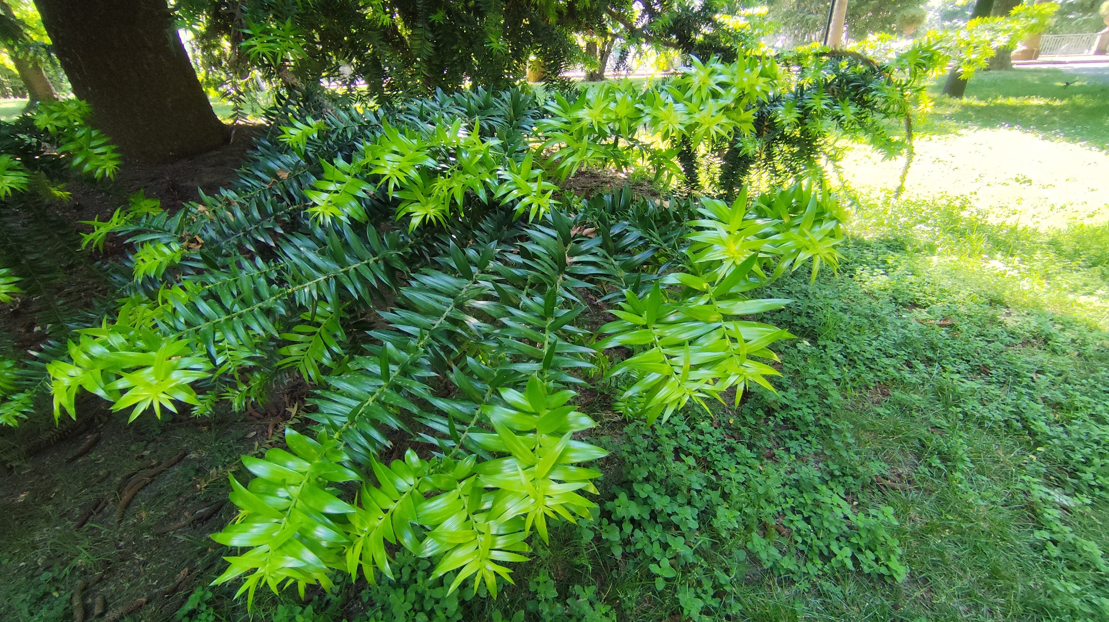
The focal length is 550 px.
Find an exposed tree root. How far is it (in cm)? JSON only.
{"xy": [142, 483], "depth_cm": 110.9}
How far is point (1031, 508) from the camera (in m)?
1.103
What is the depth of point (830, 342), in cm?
147.5
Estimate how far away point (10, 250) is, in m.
0.917
